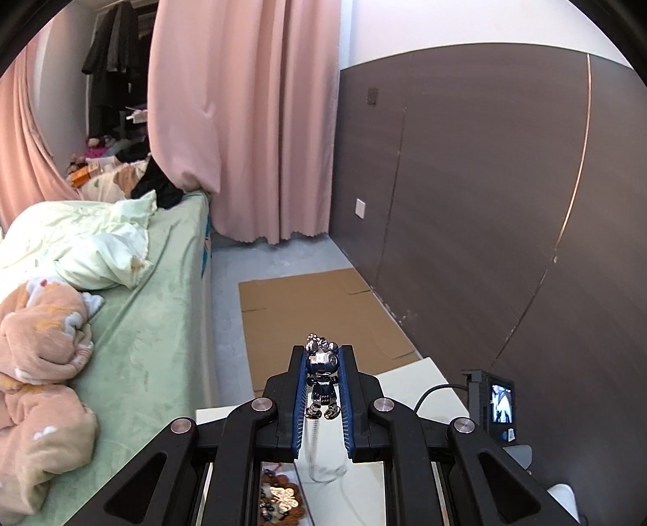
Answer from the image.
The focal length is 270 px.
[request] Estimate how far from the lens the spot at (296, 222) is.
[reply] 66.9 in
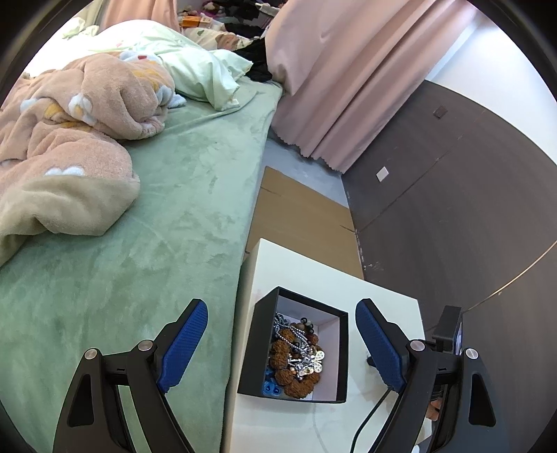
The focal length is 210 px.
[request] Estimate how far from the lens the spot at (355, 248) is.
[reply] 49.1 in
